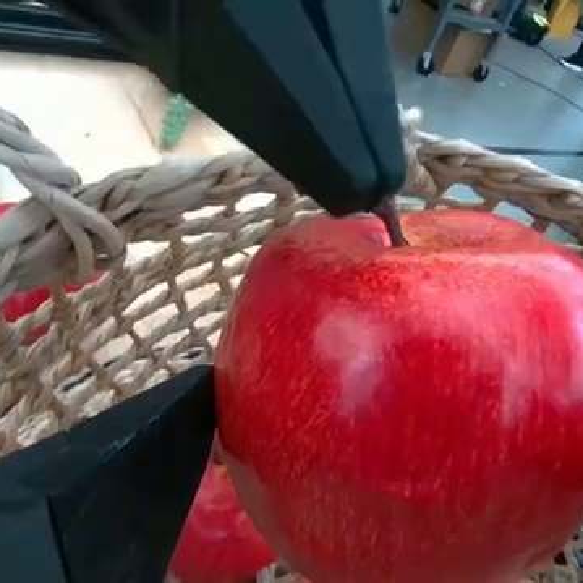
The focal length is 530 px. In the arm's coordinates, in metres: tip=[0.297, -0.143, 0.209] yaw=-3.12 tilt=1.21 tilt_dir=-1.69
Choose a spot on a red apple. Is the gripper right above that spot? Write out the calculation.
Red apple: pixel (423, 389)
Going straight down, the gripper lands at: (409, 383)
Gap right in the image: about -0.010 m (measured parallel to the ground, though from here the point appears right of the landing spot)
Gap up in the image: about -0.023 m
Image right, in the arm's axes = (cos(yaw), sin(yaw)) = (cos(-3.12), sin(-3.12)) = (-1.000, -0.022)
Image up, in the arm's axes = (-sin(yaw), cos(yaw)) = (0.022, -1.000)
Move = gap right * image right + gap up * image up = -0.010 * (-1.000, -0.022) + (-0.023) * (0.022, -1.000) = (0.009, 0.023) m
Goal = tip + move = (0.297, -0.143) + (0.009, 0.023) = (0.306, -0.120) m
Length of the move = sqrt(0.009^2 + 0.023^2) = 0.025 m
Lined up (within 0.02 m)? 0.025 >= 0.02, so no
